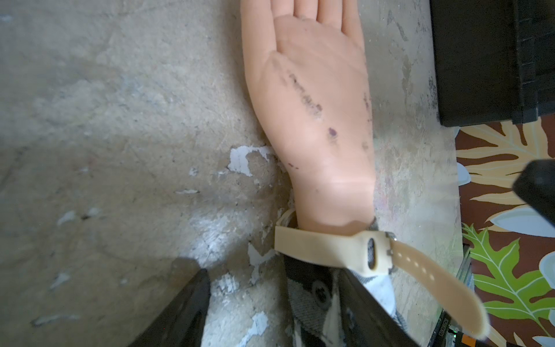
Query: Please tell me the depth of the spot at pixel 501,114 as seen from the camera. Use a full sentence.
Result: From where the picture was taken, the spot at pixel 501,114 is about 12.5 inches away.
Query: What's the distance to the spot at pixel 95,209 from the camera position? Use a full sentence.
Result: The photo places the spot at pixel 95,209 at a depth of 2.9 inches.
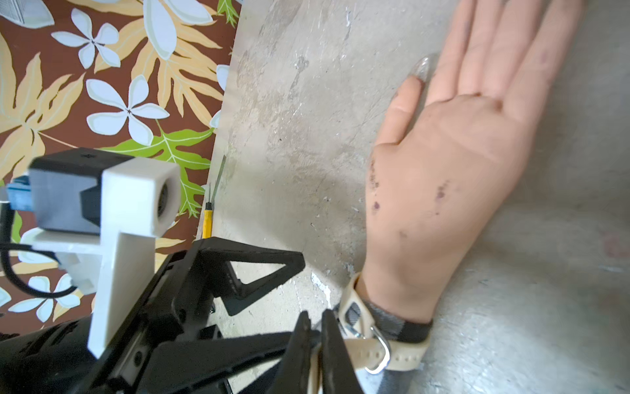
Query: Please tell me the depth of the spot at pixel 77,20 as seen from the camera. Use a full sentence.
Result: From where the picture was taken, the spot at pixel 77,20 is about 17.0 inches away.
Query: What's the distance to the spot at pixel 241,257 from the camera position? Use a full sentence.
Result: The photo places the spot at pixel 241,257 at a depth of 6.8 inches.
